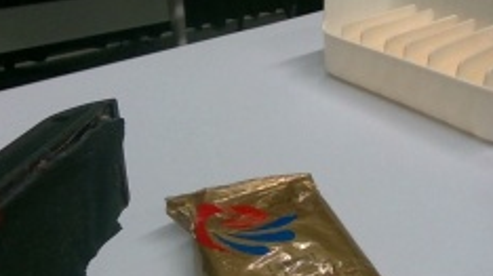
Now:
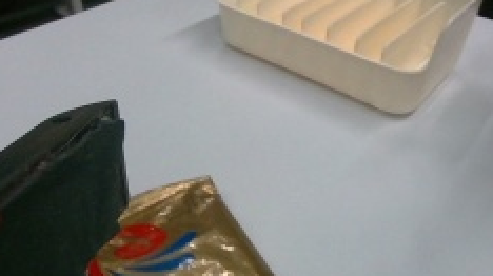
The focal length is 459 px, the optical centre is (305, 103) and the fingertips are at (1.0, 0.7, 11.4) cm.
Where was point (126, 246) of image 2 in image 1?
[230, 219]
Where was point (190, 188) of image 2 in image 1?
[291, 182]
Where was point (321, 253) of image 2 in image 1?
[418, 256]
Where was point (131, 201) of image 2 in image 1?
[236, 185]
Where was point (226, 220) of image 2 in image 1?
[324, 210]
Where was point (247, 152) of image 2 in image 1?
[345, 162]
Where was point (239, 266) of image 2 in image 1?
[336, 248]
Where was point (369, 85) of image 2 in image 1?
[470, 111]
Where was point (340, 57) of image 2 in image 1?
[440, 82]
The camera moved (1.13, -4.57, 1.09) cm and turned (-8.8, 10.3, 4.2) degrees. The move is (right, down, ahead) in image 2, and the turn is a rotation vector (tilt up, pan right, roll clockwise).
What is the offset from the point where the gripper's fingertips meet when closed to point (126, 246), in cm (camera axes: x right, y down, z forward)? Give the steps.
Match in image 1: (230, 219)
Lens distortion: small
With the camera's turn undone = (230, 219) rotated by (8.8, -10.3, -4.2) degrees = (152, 158)
Parallax in y = 158 − 246 = -88 px
Pixels from centre = 158 − 103 = 55 px
Depth = (focal length × move down − pixels from centre × move ahead) ÷ parallax = (459 × (-4.57) − 55 × 1.09) ÷ (-88) = (-2097.63 − 59.95) ÷ (-88) = -2157.58 ÷ (-88) = 24.5 cm
Right of the camera = (x − centre x) × depth ÷ focal length = (126 − 305) × 24.5 ÷ 459 = -9.6 cm
Down from the camera = (y − centre y) × depth ÷ focal length = (246 − 103) × 24.5 ÷ 459 = 7.6 cm
From the fingertips = (right, down, depth) − fingertips = (-9.6, 7.6, 24.5) − (1.0, 0.7, 11.4) = (-10.6, 6.9, 13.1) cm
If I closed now, would that point be between the fingertips? no
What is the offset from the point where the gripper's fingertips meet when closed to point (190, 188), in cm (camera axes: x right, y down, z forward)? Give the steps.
Match in image 1: (291, 182)
Lens distortion: small
With the camera's turn undone = (291, 182) rotated by (8.8, -10.3, -4.2) degrees = (211, 115)
Parallax in y = 115 − 188 = -73 px
Pixels from centre = 115 − 103 = 12 px
Depth = (focal length × move down − pixels from centre × move ahead) ÷ parallax = (459 × (-4.57) − 12 × 1.09) ÷ (-73) = (-2097.63 − 13.08) ÷ (-73) = -2110.71 ÷ (-73) = 28.9 cm
Right of the camera = (x − centre x) × depth ÷ focal length = (190 − 305) × 28.9 ÷ 459 = -7.2 cm
Down from the camera = (y − centre y) × depth ÷ focal length = (188 − 103) × 28.9 ÷ 459 = 5.4 cm
From the fingertips = (right, down, depth) − fingertips = (-7.2, 5.4, 28.9) − (1.0, 0.7, 11.4) = (-8.2, 4.7, 17.5) cm
If I closed now, would that point be between the fingertips? no
